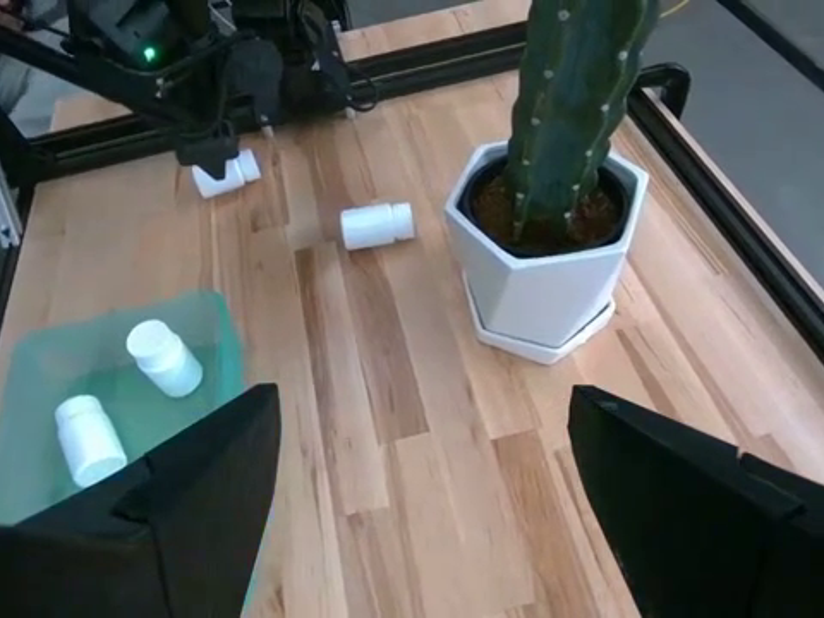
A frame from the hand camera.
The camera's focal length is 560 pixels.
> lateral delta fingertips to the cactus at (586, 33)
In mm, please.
Seen from the wrist camera, the cactus is offset from the fingertips by 93 millimetres to the right.
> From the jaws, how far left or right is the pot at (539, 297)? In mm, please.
The left-right offset of the pot at (539, 297) with respect to the end effector is 102 millimetres to the right.
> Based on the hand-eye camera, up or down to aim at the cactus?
In the wrist camera image, pointing straight at the cactus requires the gripper to move up.
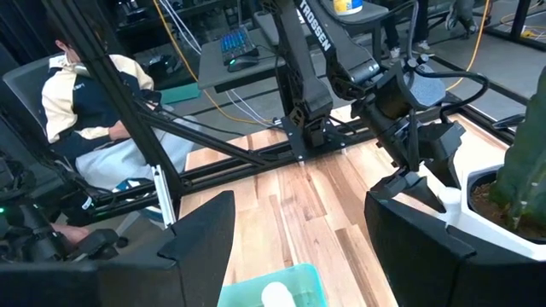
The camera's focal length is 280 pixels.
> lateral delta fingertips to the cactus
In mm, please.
Seen from the wrist camera, the cactus is offset from the fingertips by 254 millimetres to the right.
